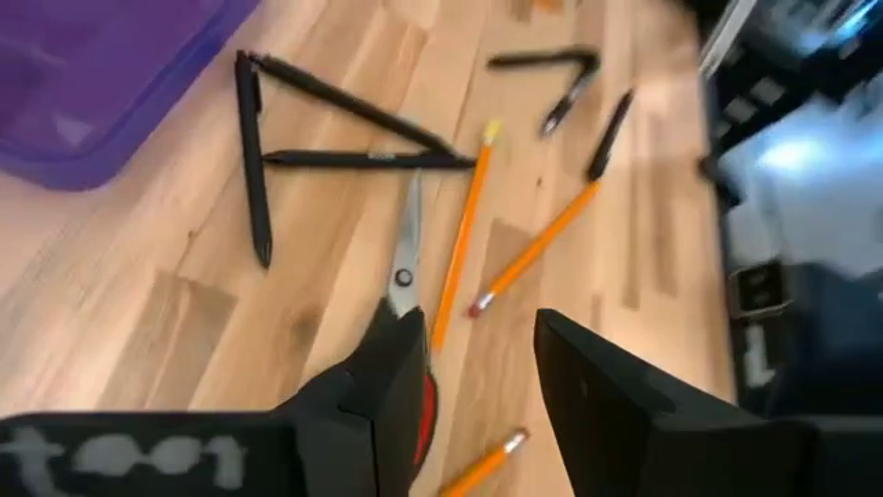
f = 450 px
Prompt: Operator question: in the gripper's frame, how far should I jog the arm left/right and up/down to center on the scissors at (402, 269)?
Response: left: 0.036 metres; down: 0.046 metres

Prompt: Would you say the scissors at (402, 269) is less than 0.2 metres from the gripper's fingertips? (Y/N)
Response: Y

